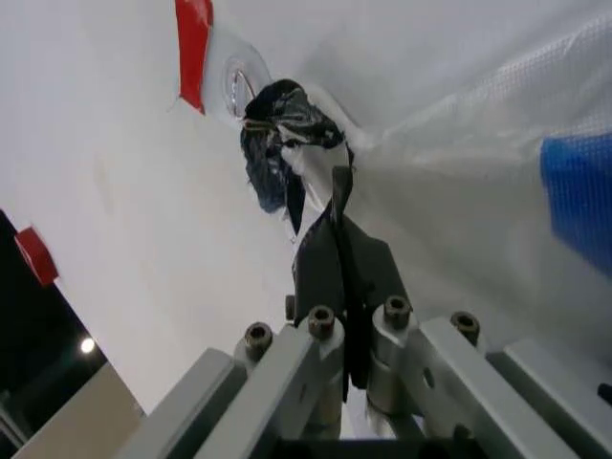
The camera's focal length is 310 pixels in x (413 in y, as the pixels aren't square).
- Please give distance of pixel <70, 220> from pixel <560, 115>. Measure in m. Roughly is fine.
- About 0.65 m.
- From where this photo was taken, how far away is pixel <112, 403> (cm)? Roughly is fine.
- About 191 cm.
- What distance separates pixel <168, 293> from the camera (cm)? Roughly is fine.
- About 39 cm.
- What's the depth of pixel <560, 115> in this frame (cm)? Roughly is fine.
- About 10 cm.
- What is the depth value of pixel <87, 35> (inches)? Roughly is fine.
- About 11 in.
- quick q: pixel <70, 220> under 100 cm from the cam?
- Yes.
